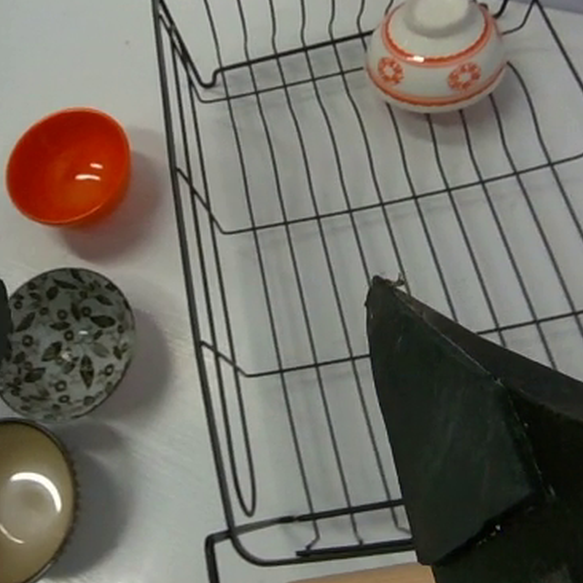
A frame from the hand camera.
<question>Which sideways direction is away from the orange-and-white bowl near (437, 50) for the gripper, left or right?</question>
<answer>Left</answer>
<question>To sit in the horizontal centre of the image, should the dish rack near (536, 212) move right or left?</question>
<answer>Left</answer>
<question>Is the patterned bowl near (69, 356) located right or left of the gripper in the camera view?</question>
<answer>Left</answer>
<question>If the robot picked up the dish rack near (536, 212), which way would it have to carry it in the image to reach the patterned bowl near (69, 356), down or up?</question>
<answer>Down</answer>
